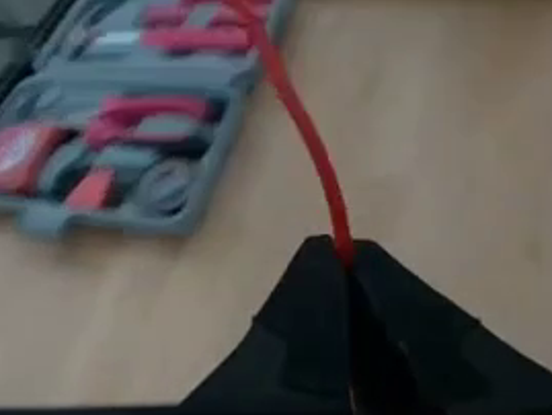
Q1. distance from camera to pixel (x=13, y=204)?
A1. 18.1 inches.

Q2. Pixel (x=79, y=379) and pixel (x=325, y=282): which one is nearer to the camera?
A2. Pixel (x=325, y=282).

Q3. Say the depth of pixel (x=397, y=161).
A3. 16.8 inches.

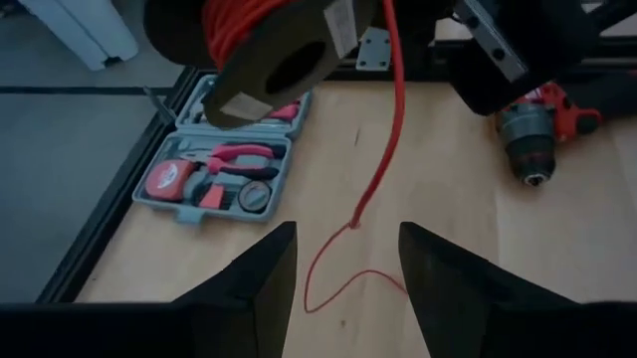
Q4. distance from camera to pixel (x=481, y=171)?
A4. 15.0 inches.

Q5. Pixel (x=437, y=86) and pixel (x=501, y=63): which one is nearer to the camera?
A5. Pixel (x=501, y=63).

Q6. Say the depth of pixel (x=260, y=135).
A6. 17.7 inches.

